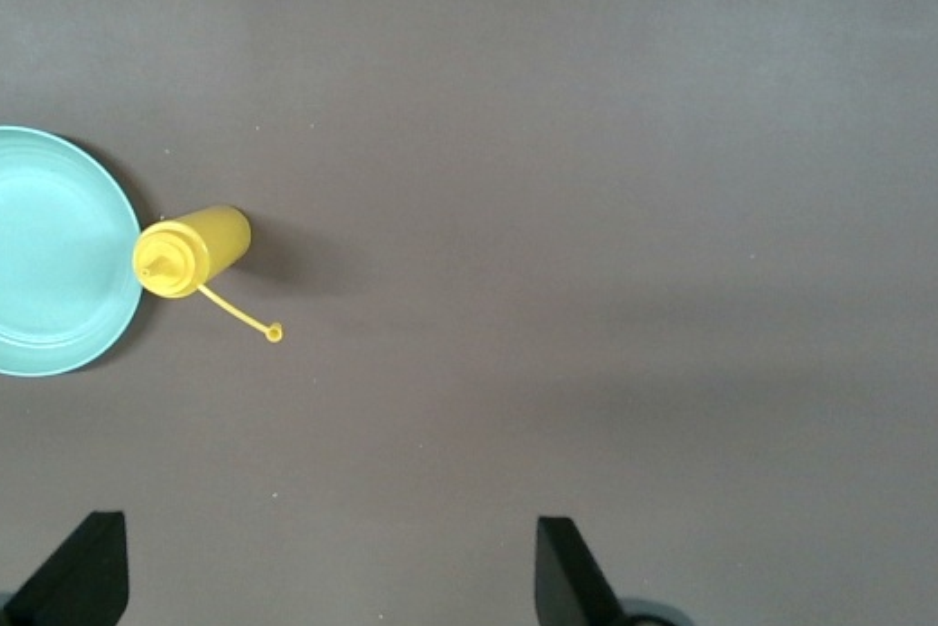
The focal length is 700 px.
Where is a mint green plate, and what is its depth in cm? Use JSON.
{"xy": [13, 249], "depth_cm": 56.0}
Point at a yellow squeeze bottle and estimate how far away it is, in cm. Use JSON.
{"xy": [193, 253], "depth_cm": 41.2}
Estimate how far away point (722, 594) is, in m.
0.625
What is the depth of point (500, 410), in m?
0.591
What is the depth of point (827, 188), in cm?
55.4
